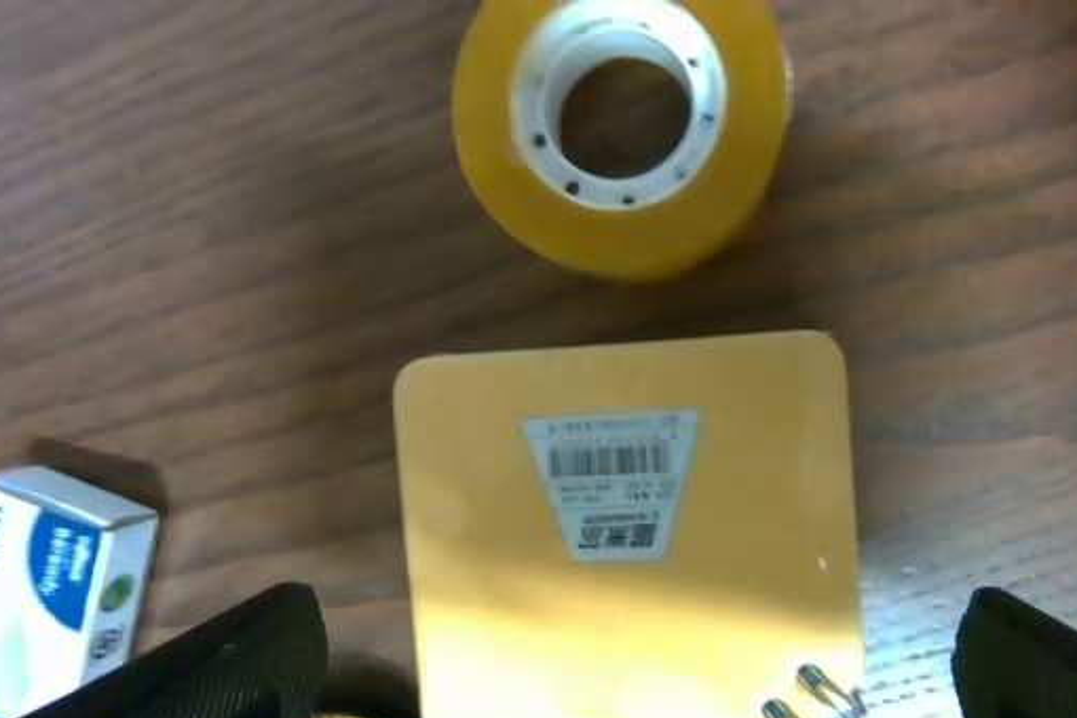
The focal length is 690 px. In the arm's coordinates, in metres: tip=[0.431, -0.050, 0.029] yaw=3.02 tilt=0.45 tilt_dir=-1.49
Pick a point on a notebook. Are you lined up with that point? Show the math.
Notebook: pixel (626, 526)
Where the gripper would land: (640, 574)
Offset right in the image ≈ -0.002 m
Offset up in the image ≈ 0.008 m
Image right, in the arm's axes = (cos(yaw), sin(yaw)) = (cos(3.02), sin(3.02)) = (-0.993, 0.121)
Image up, in the arm's axes = (-sin(yaw), cos(yaw)) = (-0.121, -0.993)
Move = offset right × image right + offset up × image up = -0.002 × (-0.993, 0.121) + 0.008 × (-0.121, -0.993) = (0.001, -0.008) m
Target = tip + move = (0.431, -0.050) + (0.001, -0.008) = (0.432, -0.058) m
Length of the move = √(0.001² + (-0.008)²) = 0.008 m
Lined up (within 0.02 m)? 0.008 < 0.02, so yes
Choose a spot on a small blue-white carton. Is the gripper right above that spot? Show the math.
Small blue-white carton: pixel (51, 571)
Where the gripper would land: (640, 574)
Offset right in the image ≈ -0.110 m
Offset up in the image ≈ -0.003 m
Image right, in the arm's axes = (cos(yaw), sin(yaw)) = (cos(3.02), sin(3.02)) = (-0.993, 0.121)
Image up, in the arm's axes = (-sin(yaw), cos(yaw)) = (-0.121, -0.993)
Move = offset right × image right + offset up × image up = -0.110 × (-0.993, 0.121) + (-0.003) × (-0.121, -0.993) = (0.110, -0.010) m
Target = tip + move = (0.431, -0.050) + (0.110, -0.010) = (0.541, -0.060) m
Length of the move = √(0.110² + (-0.010)²) = 0.110 m
Lined up (within 0.02 m)? 0.110 ≥ 0.02, so no
